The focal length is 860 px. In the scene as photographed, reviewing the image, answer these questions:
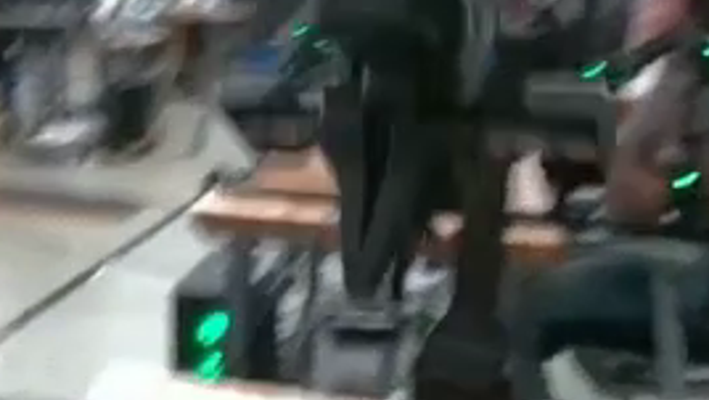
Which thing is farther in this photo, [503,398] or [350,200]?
[503,398]

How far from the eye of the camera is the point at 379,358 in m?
2.794

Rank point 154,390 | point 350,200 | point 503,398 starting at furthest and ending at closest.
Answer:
point 154,390, point 503,398, point 350,200

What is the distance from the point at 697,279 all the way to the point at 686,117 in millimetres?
349

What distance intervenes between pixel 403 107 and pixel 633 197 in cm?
168.7

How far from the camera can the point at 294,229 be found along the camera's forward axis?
1.785 m

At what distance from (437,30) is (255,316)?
200.7 centimetres

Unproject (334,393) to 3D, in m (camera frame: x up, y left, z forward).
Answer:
(-0.601, 0.063, 2.616)

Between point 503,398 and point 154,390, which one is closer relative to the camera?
point 503,398

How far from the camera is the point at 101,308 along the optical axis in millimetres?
3503

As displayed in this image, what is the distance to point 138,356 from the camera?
119.89 inches

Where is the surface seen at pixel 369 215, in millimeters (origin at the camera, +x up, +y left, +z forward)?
(-8, -6, 374)

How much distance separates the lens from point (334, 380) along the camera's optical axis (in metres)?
2.693

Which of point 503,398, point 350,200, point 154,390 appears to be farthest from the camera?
point 154,390

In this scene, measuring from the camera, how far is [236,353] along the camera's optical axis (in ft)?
7.301

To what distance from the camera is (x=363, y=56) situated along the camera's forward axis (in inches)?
14.94

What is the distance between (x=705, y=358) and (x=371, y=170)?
1792 mm

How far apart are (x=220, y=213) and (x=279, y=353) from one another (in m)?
0.960

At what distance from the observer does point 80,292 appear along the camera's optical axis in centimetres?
365.6

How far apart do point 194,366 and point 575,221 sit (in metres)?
1.130

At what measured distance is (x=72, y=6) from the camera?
5424 mm

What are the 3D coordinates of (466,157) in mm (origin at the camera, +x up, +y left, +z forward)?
(17, -48, 375)
